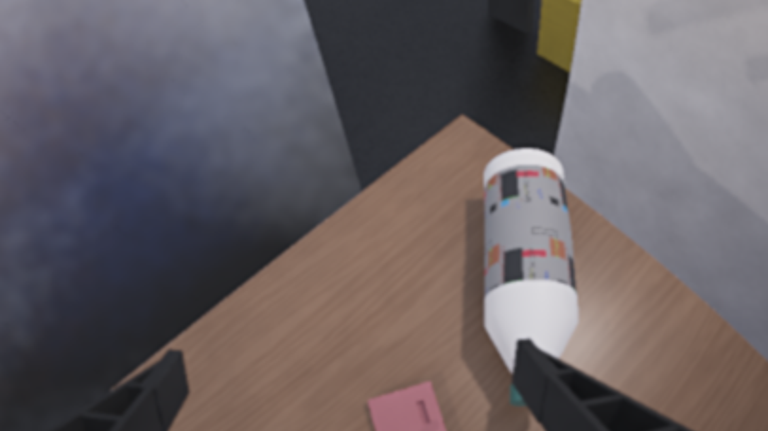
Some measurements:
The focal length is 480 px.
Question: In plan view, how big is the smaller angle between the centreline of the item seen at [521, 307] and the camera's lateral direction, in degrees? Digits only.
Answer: 84

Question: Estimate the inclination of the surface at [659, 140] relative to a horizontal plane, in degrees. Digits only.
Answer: 90

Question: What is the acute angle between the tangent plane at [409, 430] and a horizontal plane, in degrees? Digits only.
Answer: 0

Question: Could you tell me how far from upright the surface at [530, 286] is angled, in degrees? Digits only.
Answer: 81

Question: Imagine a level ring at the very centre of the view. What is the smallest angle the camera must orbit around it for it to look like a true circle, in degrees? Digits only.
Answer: 33

